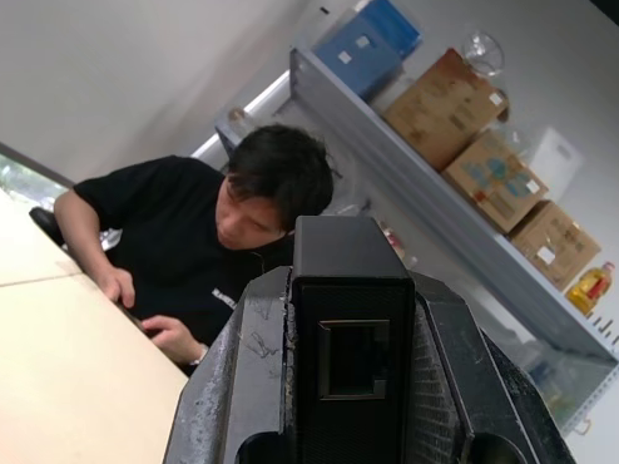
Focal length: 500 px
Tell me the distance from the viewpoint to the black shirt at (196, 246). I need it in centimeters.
The black shirt at (196, 246) sits about 99.4 cm away.
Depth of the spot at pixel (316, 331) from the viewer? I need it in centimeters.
Estimated at 7.9 cm.
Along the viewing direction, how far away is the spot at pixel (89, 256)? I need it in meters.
0.901 m or so.
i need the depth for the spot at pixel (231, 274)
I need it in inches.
39.4 in or so.
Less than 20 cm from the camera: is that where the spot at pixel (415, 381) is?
Yes
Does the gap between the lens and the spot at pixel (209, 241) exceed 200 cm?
No
